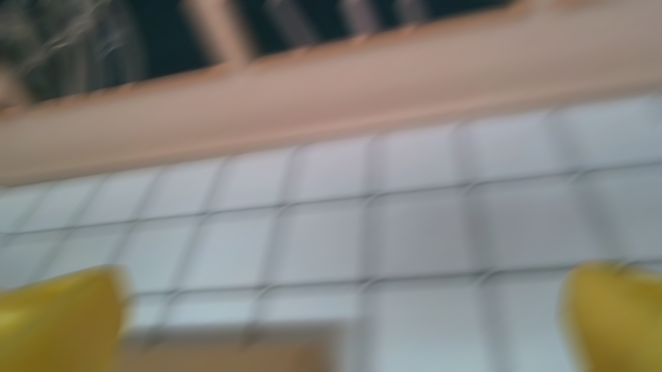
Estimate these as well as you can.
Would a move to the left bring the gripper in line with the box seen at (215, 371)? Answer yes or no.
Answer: Yes.
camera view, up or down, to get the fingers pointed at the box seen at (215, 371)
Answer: Down.
